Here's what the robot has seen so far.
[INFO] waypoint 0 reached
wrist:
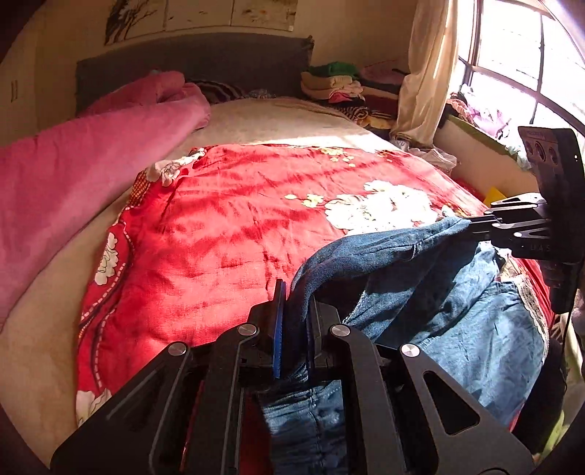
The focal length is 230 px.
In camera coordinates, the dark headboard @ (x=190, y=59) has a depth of 49 in.
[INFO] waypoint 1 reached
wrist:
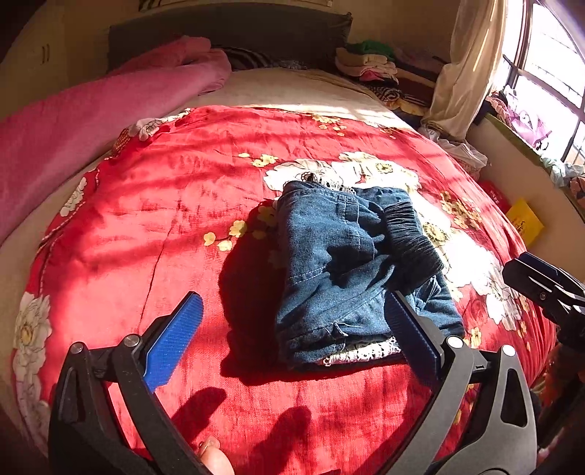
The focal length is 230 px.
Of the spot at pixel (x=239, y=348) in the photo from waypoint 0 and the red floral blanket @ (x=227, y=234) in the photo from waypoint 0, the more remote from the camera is the red floral blanket @ (x=227, y=234) in the photo from waypoint 0.
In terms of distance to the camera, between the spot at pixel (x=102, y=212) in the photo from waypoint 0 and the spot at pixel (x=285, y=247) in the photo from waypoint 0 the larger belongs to the spot at pixel (x=102, y=212) in the photo from waypoint 0.
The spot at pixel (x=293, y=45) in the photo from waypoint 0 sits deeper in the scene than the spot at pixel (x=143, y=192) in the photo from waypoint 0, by 45 in.
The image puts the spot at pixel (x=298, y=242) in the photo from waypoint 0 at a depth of 11 in.
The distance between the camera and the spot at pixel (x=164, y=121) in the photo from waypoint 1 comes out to 16 in.
